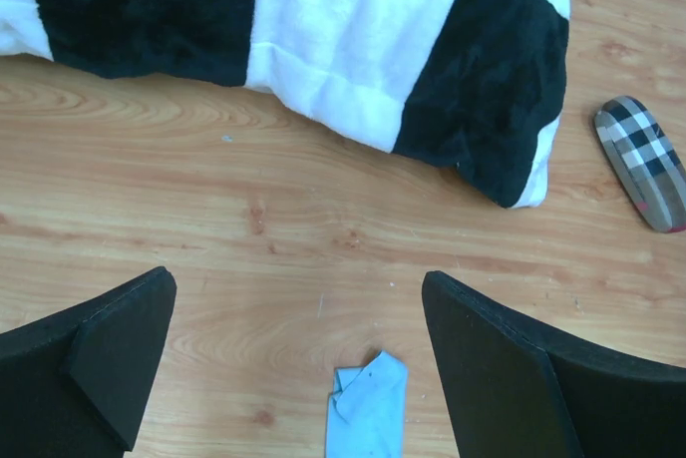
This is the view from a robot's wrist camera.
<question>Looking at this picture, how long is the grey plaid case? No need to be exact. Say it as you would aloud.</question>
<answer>Six inches</answer>
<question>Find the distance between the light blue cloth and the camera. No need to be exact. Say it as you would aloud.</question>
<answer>Fourteen inches</answer>
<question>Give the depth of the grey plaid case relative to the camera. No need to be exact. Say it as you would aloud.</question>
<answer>Eighteen inches</answer>
